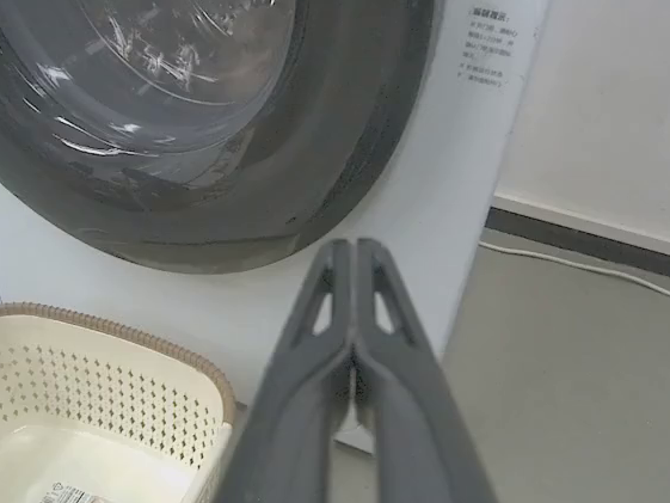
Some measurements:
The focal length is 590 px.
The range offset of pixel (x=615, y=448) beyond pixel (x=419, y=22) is 39.4 cm.
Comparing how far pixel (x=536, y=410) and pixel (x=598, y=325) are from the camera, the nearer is pixel (x=536, y=410).
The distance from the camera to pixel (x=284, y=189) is 42.1 cm.
